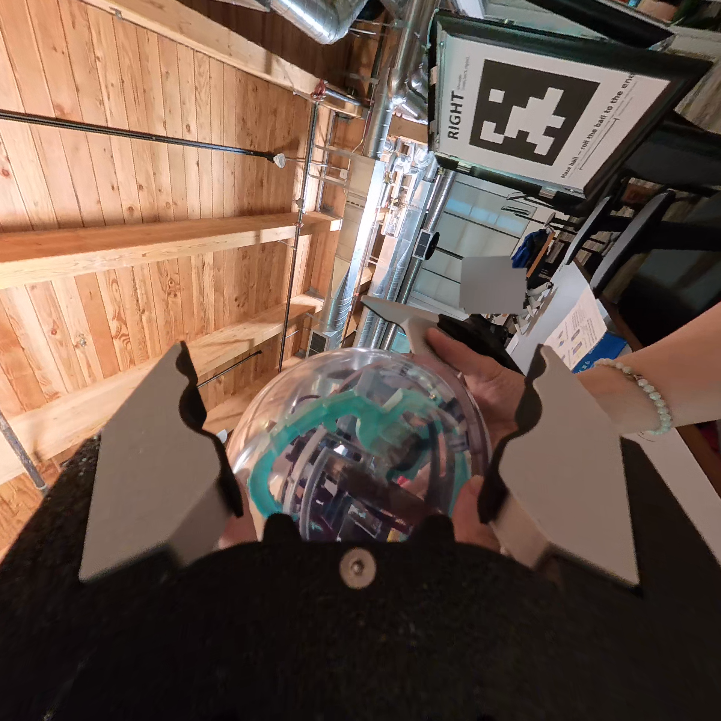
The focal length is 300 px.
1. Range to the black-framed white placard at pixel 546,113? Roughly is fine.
That's 44 centimeters.
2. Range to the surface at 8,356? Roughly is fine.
That's 196 centimeters.
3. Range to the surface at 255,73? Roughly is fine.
That's 225 centimeters.
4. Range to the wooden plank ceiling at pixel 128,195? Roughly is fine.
That's 213 centimeters.
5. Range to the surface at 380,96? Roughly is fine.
That's 303 centimeters.
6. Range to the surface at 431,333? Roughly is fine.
That's 23 centimeters.
